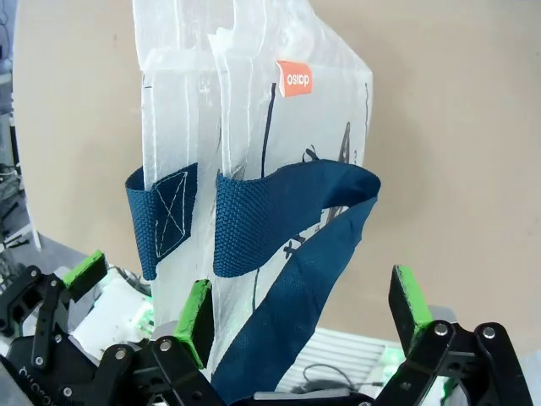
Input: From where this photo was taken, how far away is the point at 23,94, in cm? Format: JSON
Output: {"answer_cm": 44.0}
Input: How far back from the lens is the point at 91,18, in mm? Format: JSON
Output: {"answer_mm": 356}
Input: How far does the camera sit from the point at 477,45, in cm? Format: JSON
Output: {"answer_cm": 27.1}
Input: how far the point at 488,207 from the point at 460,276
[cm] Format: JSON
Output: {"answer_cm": 11.7}
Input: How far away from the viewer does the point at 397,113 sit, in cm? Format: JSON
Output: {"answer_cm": 33.3}
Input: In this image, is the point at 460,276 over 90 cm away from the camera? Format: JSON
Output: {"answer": false}
